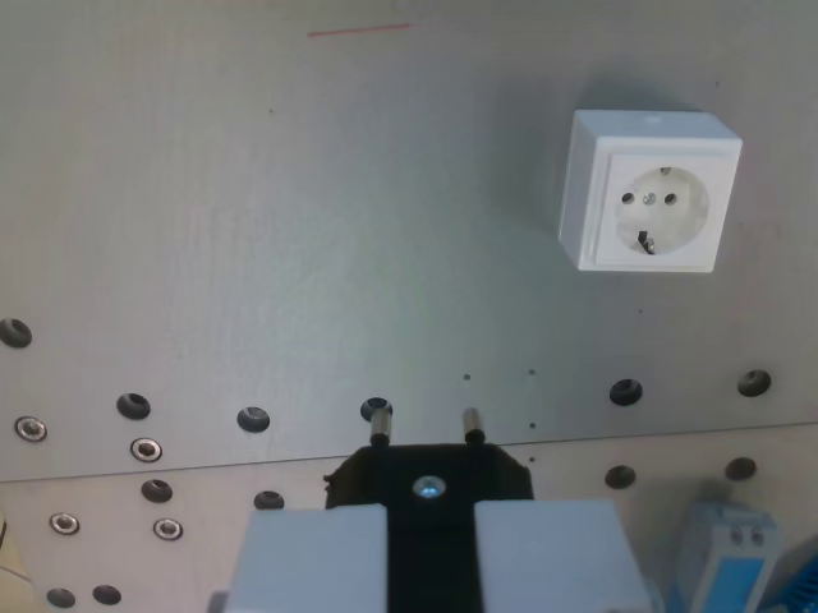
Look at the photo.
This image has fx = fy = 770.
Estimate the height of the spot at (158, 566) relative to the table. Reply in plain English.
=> It's 0.0 cm up.
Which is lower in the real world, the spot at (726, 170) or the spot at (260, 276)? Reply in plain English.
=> It's the spot at (260, 276).
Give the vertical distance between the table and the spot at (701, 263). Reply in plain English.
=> Its height is 5.1 cm.
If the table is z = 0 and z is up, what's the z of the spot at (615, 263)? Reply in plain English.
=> Its height is 5.2 cm.
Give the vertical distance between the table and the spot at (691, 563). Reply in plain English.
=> Its height is 2.4 cm.
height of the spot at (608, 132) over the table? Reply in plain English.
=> Its height is 4.0 cm.
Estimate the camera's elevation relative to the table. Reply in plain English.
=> It's 36.6 cm up.
